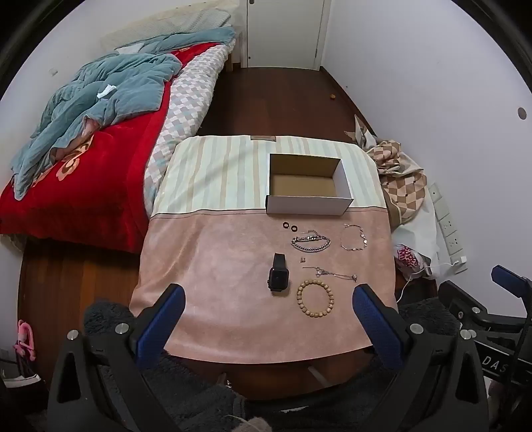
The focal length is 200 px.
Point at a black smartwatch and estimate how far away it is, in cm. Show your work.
Pixel: (278, 272)
Edges: (276, 292), (281, 253)
Size in pixels = √((281 - 276)² + (292 - 253)²) = 39 px
True size ≈ 7.3 cm
Distance = focal length × true size / size in pixels = 200 × 7.3 / 39 = 37.4 cm
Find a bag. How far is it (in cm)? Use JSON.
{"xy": [403, 199], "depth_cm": 77.1}
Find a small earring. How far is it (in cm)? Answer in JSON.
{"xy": [302, 259], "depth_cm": 40.2}
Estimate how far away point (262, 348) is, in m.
0.321
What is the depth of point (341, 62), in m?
1.406
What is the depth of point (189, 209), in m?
0.442
